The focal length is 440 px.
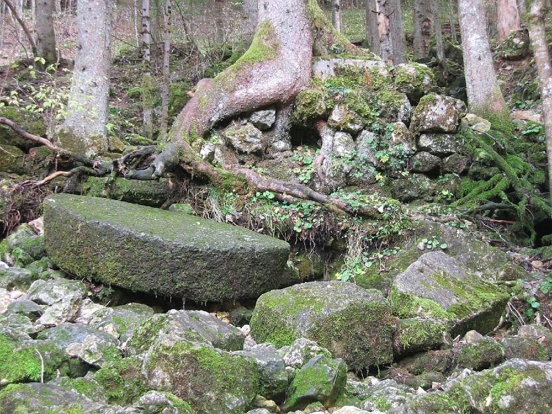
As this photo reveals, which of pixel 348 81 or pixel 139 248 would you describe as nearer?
pixel 139 248

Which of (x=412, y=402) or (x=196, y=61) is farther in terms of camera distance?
(x=196, y=61)

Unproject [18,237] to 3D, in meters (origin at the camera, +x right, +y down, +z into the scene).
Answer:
(-3.27, 0.39, 5.56)

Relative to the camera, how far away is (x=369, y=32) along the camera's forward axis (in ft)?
48.5

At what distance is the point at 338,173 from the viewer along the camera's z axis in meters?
7.15

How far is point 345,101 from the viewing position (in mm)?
7625

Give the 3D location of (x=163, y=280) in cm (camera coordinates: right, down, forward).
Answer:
(-118, 77, 459)

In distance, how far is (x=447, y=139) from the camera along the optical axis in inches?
288

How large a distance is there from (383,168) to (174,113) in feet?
16.4

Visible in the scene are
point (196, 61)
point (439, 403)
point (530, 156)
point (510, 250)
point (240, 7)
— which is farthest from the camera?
point (240, 7)

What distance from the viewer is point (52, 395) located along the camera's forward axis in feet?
7.47

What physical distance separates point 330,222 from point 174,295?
2478 millimetres

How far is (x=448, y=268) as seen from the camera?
16.0 feet

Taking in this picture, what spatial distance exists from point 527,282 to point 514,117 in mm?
4809

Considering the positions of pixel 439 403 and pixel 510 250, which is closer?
pixel 439 403

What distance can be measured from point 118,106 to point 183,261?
23.2 feet

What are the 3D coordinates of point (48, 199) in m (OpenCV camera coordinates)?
(-2.68, -0.09, 5.16)

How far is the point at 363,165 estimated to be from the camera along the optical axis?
7285mm

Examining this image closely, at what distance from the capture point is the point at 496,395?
253 centimetres

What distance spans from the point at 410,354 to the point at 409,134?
4.41 m

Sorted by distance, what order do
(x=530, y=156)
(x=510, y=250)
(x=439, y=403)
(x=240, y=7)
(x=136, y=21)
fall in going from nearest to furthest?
1. (x=439, y=403)
2. (x=510, y=250)
3. (x=530, y=156)
4. (x=136, y=21)
5. (x=240, y=7)

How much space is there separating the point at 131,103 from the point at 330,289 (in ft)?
27.6

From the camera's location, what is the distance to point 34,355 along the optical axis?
2754 millimetres
